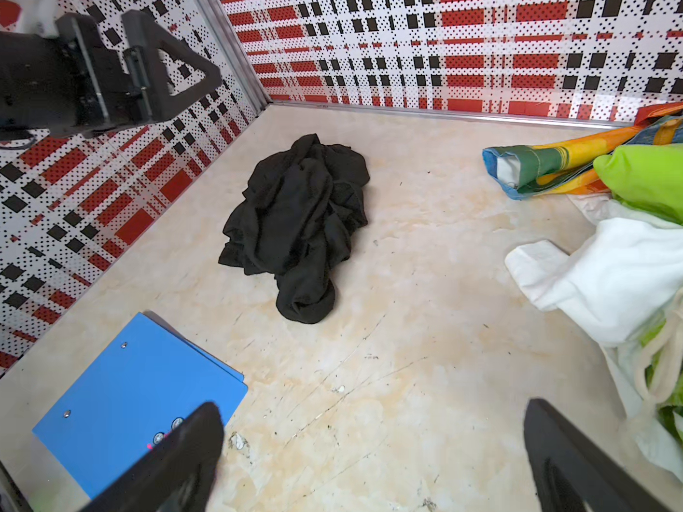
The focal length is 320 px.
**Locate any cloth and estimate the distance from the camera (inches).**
(x=298, y=221), 16.8 inches

